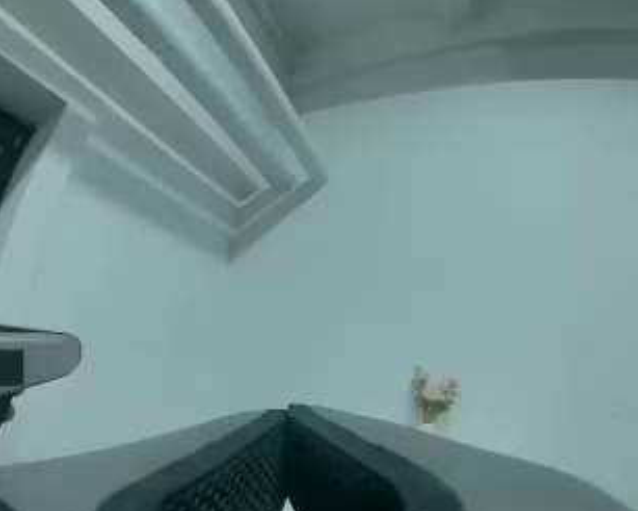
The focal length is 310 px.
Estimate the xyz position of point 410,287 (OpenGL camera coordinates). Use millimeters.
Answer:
(373, -131, -1261)

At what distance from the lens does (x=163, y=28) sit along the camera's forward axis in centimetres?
77.1

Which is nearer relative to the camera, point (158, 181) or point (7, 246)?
point (7, 246)

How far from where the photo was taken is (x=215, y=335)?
4.907 ft

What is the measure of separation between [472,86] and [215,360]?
6.391 feet

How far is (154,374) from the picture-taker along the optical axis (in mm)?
1129

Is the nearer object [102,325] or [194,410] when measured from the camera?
[102,325]

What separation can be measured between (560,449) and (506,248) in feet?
2.553

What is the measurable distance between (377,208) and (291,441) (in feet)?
4.565

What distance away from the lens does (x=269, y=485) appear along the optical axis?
0.090m

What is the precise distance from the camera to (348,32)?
6.890ft

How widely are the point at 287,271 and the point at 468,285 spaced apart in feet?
2.613

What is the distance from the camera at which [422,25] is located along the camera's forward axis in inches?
75.32

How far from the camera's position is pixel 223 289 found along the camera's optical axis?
157.4 centimetres

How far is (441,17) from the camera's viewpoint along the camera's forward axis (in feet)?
5.998

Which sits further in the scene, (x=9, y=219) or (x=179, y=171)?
(x=179, y=171)

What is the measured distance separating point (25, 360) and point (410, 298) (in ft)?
4.075

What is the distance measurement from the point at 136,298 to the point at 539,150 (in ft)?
6.019

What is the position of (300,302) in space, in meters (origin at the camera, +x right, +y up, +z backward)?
(-0.083, -0.211, -1.403)

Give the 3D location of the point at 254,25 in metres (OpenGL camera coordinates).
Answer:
(-0.416, 1.576, -1.834)

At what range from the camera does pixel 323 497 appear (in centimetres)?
8.0

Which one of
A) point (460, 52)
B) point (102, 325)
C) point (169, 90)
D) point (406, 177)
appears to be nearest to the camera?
point (102, 325)

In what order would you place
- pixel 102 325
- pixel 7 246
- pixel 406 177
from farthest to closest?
pixel 406 177, pixel 102 325, pixel 7 246
